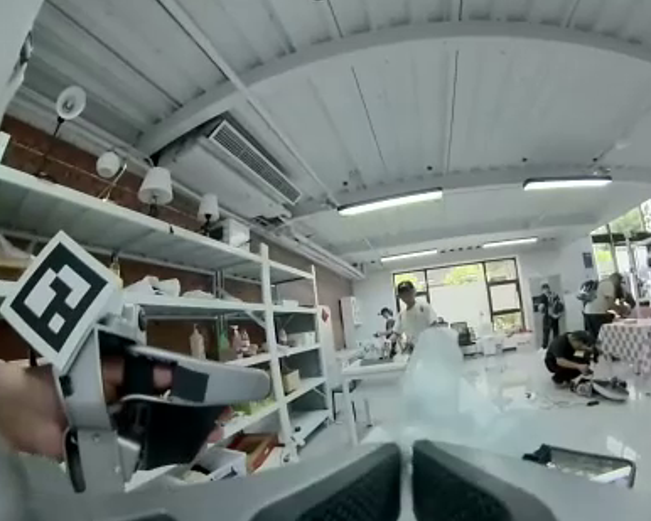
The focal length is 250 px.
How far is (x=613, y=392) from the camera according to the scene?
4.150 ft

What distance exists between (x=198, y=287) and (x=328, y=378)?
184.4 centimetres

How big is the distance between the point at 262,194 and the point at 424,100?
1.774m

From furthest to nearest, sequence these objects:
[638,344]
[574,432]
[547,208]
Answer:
[547,208]
[638,344]
[574,432]

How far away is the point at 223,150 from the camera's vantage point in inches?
82.50

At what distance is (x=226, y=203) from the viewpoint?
2848 millimetres

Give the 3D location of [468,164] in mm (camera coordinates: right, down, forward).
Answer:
(1611, -1230, 2718)

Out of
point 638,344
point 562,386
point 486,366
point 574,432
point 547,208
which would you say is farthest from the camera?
point 486,366

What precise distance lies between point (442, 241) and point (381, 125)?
3.158m

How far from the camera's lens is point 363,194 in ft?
10.978

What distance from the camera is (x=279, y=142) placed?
8.215 feet

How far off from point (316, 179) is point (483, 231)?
3466mm

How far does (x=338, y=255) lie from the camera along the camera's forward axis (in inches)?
210.70

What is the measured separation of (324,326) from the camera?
3.367 m

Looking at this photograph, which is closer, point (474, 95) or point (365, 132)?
point (474, 95)

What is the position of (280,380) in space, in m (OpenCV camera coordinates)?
(-0.445, 1.047, 2.185)

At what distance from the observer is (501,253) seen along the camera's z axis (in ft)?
15.982

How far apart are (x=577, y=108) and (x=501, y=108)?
779 mm

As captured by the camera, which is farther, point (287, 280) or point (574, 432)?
point (287, 280)

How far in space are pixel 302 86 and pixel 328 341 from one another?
2849 millimetres

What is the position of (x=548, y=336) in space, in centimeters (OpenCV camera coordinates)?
(484.3, 151.4, 399.4)

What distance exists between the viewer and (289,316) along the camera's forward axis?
3.371 meters

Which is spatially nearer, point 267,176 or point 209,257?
point 209,257
